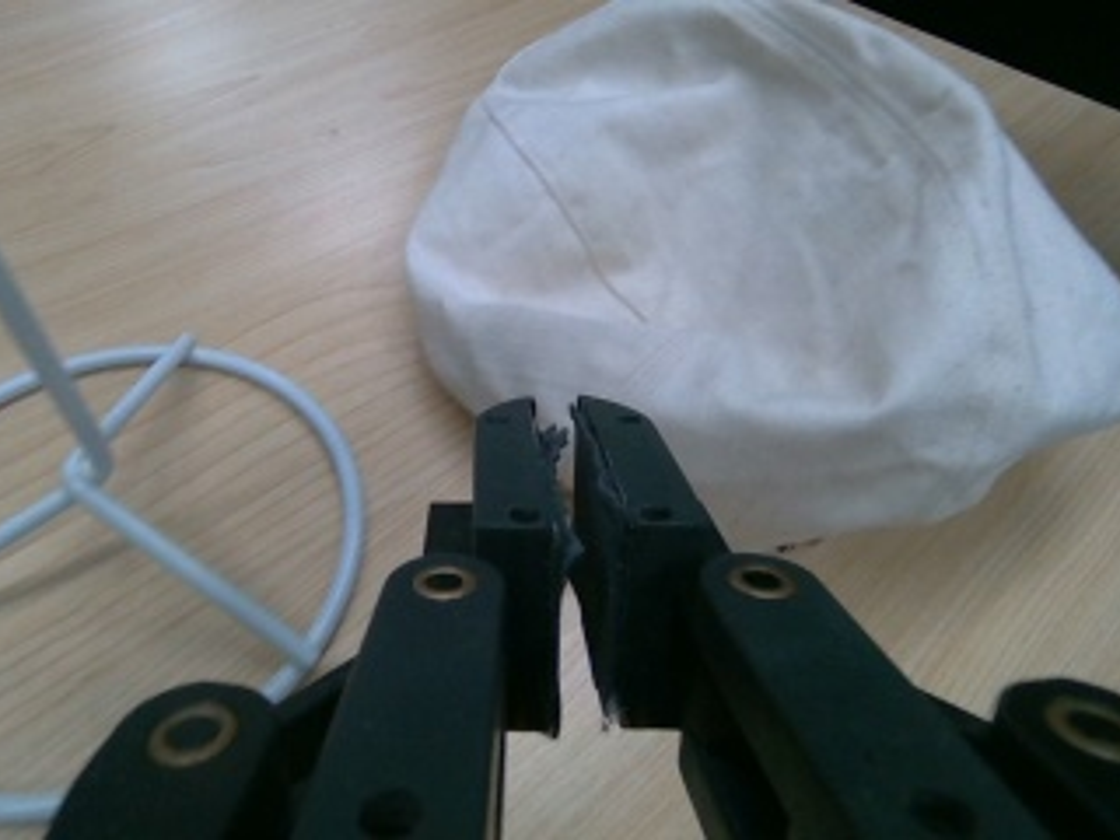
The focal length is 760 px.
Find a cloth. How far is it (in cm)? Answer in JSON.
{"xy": [747, 239], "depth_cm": 24.3}
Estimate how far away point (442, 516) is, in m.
0.09
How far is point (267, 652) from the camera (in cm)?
18.4
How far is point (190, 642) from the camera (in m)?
0.18
